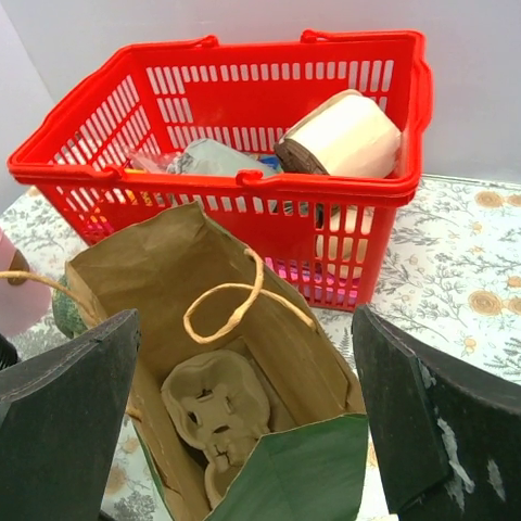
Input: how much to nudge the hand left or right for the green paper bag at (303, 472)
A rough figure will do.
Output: 0.03 m right
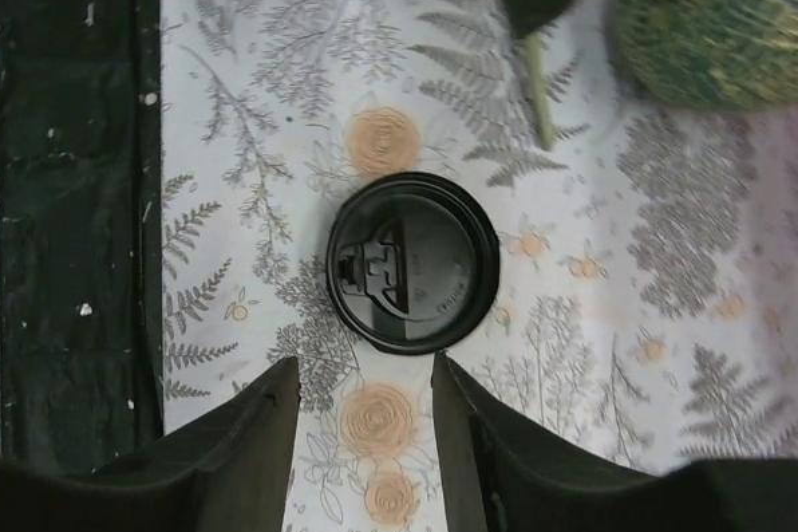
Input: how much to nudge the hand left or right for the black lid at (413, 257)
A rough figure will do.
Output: 0.02 m right
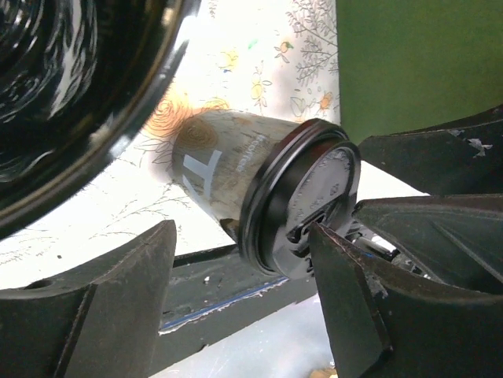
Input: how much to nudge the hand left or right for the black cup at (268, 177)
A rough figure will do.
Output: 0.01 m right
